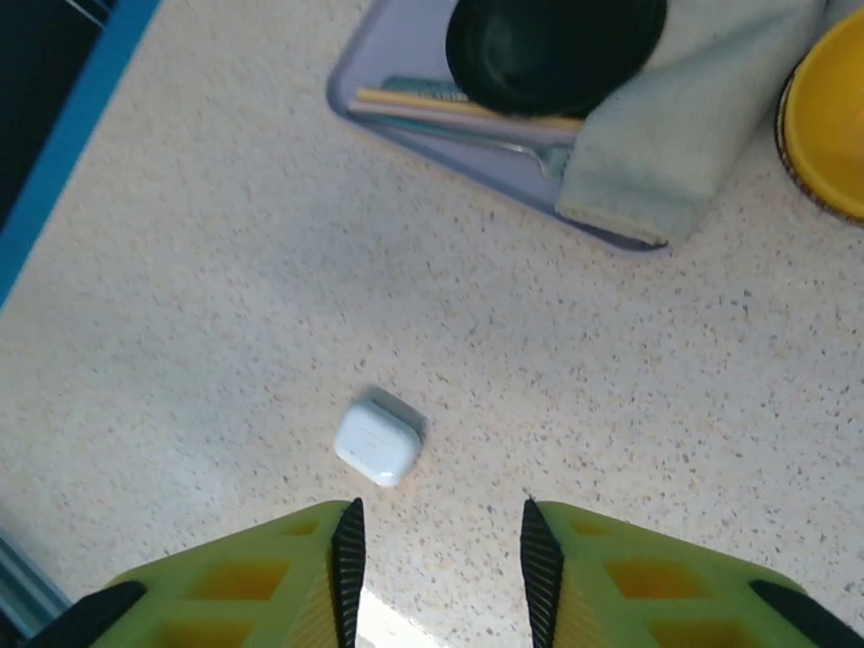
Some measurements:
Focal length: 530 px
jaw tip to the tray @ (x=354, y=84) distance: 42 centimeters.
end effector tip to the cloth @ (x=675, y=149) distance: 29 centimeters.
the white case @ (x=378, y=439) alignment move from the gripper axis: Left: 4 centimeters and down: 15 centimeters.
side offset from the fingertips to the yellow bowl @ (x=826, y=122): Right: 20 centimeters.
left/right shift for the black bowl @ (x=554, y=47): Right: 8 centimeters.
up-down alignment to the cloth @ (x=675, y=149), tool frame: Up: 3 centimeters.
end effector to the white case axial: 22 centimeters.
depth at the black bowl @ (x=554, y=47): 37 centimeters.
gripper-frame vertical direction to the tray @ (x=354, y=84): Up.
